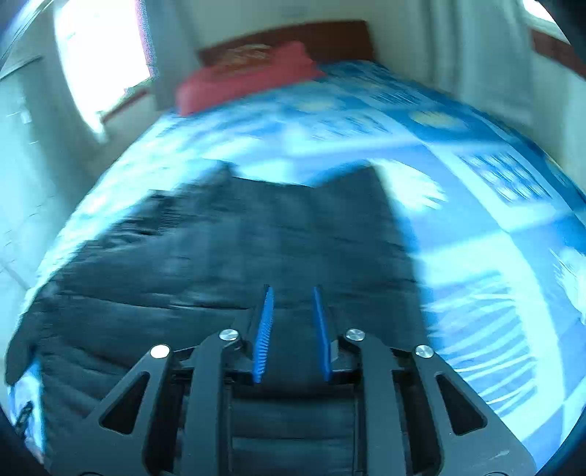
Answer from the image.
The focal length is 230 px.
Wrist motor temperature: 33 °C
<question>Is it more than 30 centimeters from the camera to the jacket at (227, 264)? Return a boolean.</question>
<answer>false</answer>
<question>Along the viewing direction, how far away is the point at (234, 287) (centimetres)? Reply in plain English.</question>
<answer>From the lens, the point at (234, 287) is about 20.5 centimeters away.</answer>
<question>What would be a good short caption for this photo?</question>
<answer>Robot gripper over a dark jacket on a bed</answer>
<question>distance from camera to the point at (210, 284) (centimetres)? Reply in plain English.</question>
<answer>Seen from the camera, the point at (210, 284) lies at a depth of 21.2 centimeters.</answer>
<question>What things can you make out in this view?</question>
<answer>A dark garment on a bed with a blue and white patterned cover, a red pillow, a wooden headboard, pale curtains and dark gripper fingers.</answer>
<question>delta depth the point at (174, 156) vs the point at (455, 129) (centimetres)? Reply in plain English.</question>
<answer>The point at (174, 156) is more remote from the camera than the point at (455, 129) by 18.6 centimeters.</answer>
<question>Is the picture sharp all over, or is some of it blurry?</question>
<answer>Much of it is blurry</answer>
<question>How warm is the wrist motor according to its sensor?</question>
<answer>33 °C</answer>
